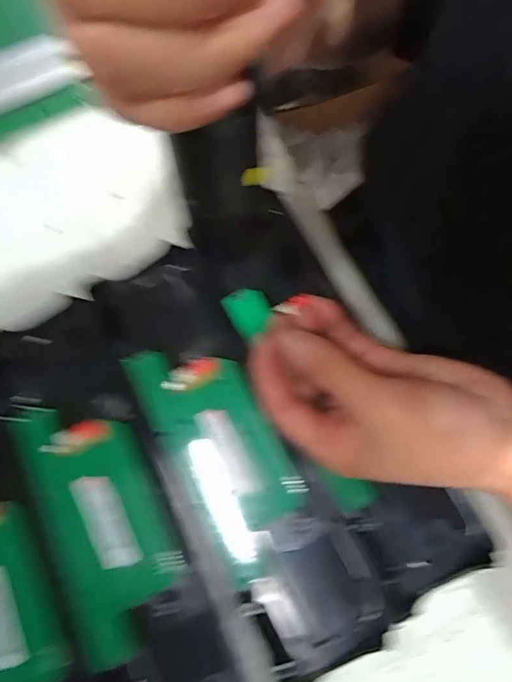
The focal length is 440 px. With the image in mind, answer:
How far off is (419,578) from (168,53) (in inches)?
9.98

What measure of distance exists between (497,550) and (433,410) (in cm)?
10.9

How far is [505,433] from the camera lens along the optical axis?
17.9 cm

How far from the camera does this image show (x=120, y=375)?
274mm

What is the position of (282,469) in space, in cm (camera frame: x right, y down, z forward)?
(1.5, 7.2, 24.6)

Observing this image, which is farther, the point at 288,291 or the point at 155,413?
the point at 288,291

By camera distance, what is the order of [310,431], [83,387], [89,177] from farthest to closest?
1. [89,177]
2. [83,387]
3. [310,431]

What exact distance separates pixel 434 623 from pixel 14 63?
458 millimetres

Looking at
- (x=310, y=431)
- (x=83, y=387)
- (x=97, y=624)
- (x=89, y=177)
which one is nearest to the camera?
(x=310, y=431)

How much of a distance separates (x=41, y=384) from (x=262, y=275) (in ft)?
0.495

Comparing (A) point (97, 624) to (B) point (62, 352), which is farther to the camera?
(B) point (62, 352)

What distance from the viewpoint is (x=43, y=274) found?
0.951 feet

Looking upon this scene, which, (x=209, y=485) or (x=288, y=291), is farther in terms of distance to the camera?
(x=288, y=291)

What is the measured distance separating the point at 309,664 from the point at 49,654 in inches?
5.17

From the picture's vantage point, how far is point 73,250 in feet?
0.962

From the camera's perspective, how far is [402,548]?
236mm

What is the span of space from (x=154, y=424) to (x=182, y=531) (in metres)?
0.062

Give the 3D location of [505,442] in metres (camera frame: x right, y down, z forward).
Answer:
(0.102, 0.041, 0.177)

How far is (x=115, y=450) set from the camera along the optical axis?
0.838 ft

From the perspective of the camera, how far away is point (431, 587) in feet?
0.752

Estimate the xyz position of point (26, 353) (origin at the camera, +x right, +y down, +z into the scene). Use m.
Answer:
(-0.141, 0.008, 0.279)

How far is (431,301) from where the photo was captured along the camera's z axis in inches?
12.23

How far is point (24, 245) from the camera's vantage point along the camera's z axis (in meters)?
0.296
